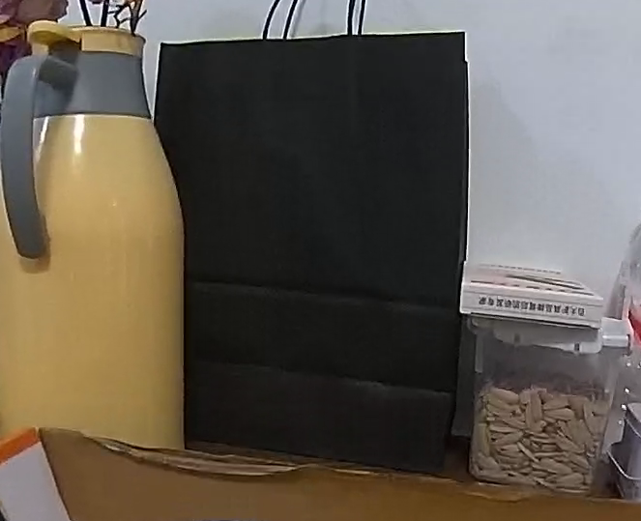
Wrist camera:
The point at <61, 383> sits 43.4 cm from the camera.
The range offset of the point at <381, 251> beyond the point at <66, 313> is 9.5 cm.
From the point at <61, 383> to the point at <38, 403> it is 2.3 cm.
